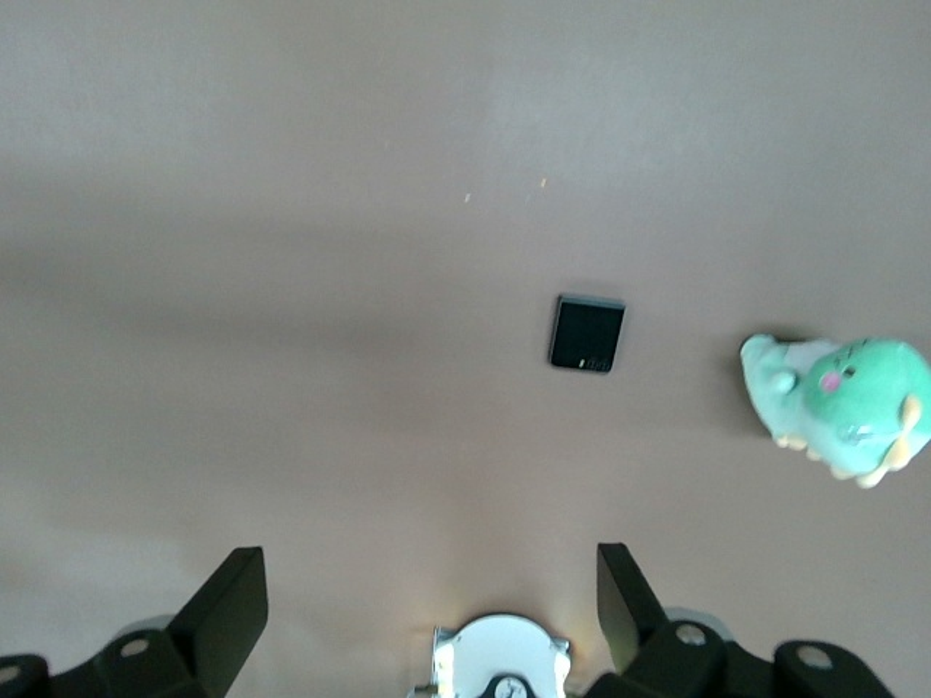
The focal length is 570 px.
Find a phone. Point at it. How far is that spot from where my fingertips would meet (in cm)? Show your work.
Where the fingertips would meet: pixel (432, 556), depth ≈ 16.4 cm
Phone: pixel (585, 332), depth ≈ 63.5 cm
Ahead = object depth - fingertip depth = 63.5 - 16.4 = 47.1 cm
Right of the fingertips ≈ 14.2 cm
Down from the fingertips ≈ -8.1 cm
Distance = sqrt(ahead^2 + right^2 + down^2) = sqrt(47.1^2 + 14.2^2 + (-8.1)^2) = 49.9 cm
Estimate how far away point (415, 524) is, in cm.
72.4
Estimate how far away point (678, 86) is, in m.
0.558
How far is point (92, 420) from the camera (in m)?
0.687
